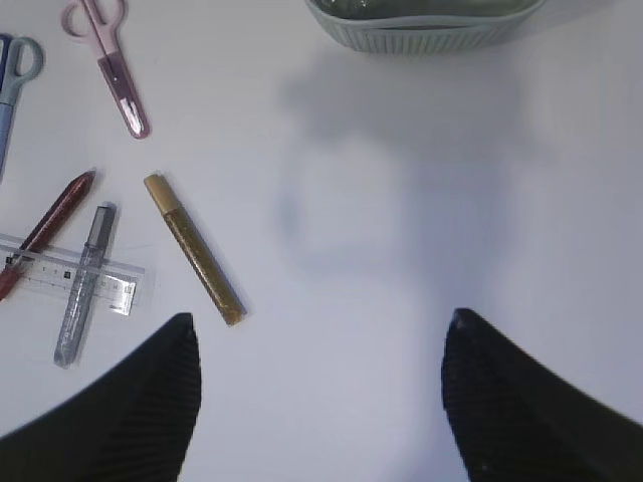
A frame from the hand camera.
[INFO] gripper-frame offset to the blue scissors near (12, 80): 239 millimetres to the left / 11 millimetres up / 316 millimetres forward
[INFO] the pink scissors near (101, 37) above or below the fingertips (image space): above
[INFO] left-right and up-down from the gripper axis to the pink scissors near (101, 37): 163 millimetres to the left / 43 millimetres up
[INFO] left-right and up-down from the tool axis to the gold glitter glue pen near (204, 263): 82 millimetres to the left / 110 millimetres down
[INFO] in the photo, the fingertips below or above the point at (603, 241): below
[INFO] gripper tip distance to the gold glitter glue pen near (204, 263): 266 millimetres
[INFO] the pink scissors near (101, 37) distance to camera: 389 millimetres
